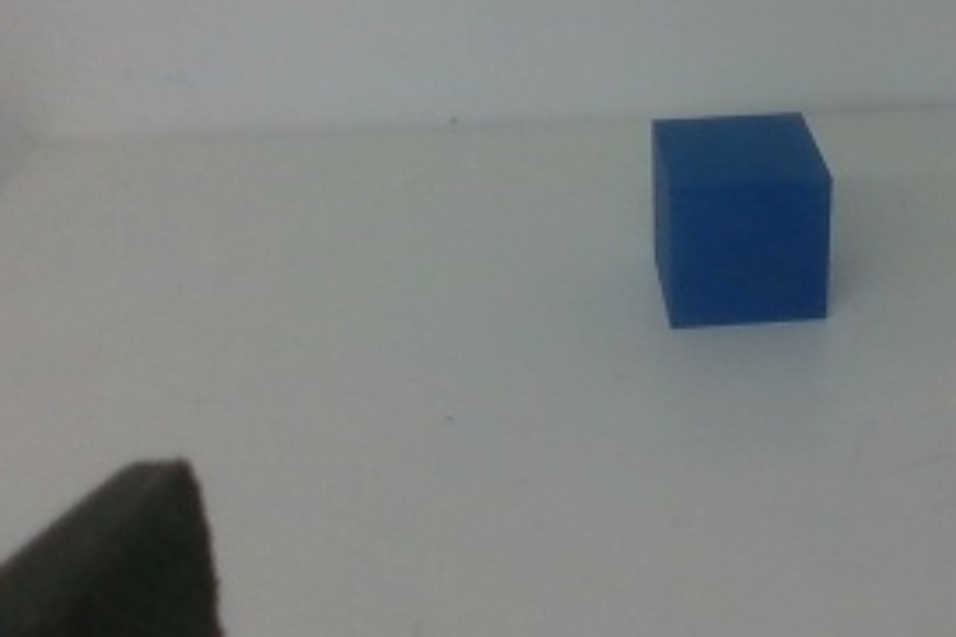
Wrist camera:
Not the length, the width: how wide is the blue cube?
Around 5.3 cm, I'd say.

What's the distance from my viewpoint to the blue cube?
The blue cube sits about 48.8 cm away.

